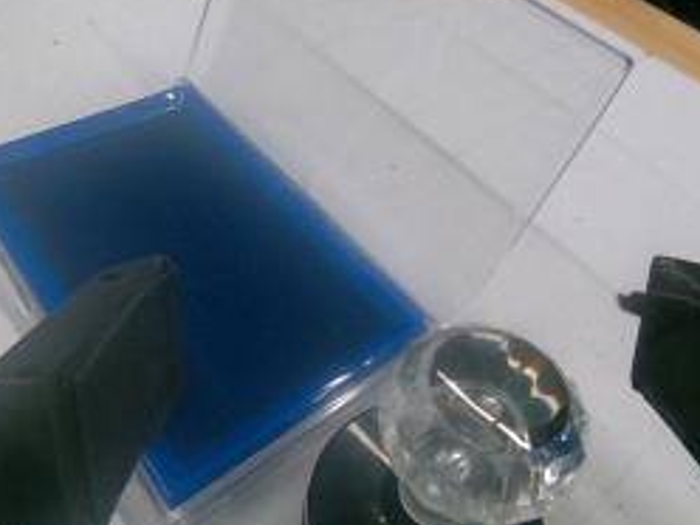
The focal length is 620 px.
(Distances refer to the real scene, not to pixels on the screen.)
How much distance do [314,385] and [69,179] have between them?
0.10 meters

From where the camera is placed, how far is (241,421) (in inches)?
5.81

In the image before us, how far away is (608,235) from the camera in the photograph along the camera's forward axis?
23.0 centimetres

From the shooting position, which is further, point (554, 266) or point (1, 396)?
point (554, 266)

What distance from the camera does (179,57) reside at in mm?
268

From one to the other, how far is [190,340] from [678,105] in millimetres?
261

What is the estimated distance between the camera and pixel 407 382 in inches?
3.83

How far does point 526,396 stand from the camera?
0.09 meters

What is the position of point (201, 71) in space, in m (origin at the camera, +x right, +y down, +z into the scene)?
(-0.057, -0.074, 0.239)

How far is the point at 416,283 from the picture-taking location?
20.3cm

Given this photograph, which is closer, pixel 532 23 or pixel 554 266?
pixel 532 23

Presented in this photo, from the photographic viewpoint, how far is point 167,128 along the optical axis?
0.704ft

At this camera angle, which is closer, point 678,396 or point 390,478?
point 678,396

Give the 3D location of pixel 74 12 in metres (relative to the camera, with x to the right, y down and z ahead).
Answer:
(-0.125, -0.114, 0.281)

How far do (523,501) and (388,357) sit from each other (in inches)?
3.06

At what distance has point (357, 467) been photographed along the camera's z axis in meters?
0.13

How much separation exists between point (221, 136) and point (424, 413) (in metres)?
0.15

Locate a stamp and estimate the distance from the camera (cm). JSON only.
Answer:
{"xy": [481, 421], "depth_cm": 9.1}
